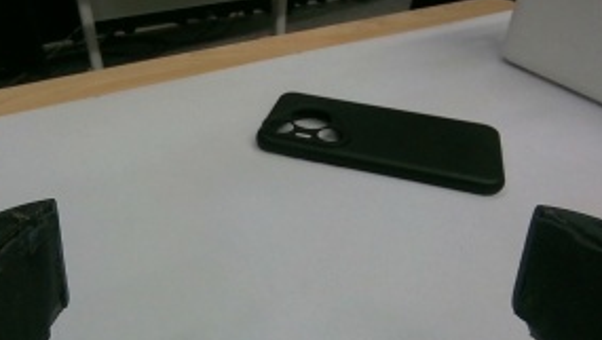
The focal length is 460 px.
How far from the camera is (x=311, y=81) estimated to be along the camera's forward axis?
1.370ft

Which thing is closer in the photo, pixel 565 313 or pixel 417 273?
pixel 565 313

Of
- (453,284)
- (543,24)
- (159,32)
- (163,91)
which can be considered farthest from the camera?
(159,32)

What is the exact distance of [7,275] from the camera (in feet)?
0.211

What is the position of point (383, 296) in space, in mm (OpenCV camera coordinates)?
(40, 63, 231)

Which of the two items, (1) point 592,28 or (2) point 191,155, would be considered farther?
(1) point 592,28

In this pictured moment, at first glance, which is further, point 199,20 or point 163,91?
point 199,20

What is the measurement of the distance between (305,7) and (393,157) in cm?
234.0

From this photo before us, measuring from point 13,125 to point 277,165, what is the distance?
0.671 feet

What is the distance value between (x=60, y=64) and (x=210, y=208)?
1.815 metres

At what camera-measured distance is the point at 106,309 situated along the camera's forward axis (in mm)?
208

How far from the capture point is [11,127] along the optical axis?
0.325 metres

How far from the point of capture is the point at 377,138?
1.078 ft

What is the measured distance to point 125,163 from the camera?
0.300 metres

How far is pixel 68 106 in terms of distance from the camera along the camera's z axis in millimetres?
355

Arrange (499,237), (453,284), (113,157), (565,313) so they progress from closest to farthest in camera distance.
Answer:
(565,313), (453,284), (499,237), (113,157)

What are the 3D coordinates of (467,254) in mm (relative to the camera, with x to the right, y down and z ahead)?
(90, 47, 260)

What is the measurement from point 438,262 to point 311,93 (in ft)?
0.642

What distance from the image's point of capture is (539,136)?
367mm

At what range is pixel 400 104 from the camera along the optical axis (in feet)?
1.285

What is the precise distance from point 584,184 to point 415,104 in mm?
133

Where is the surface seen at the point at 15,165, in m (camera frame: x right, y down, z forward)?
(-0.192, -0.004, 0.289)
